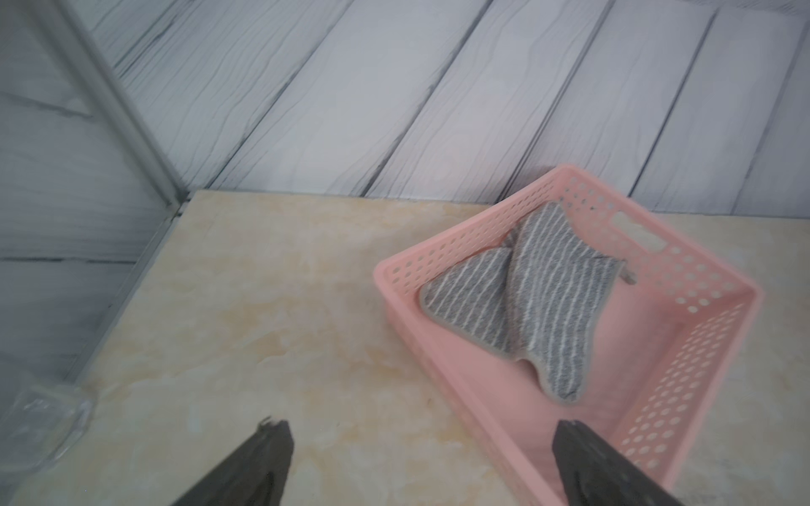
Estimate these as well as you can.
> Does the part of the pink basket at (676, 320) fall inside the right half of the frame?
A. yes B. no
A. yes
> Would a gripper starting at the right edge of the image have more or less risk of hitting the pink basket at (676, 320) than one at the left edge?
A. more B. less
A. more
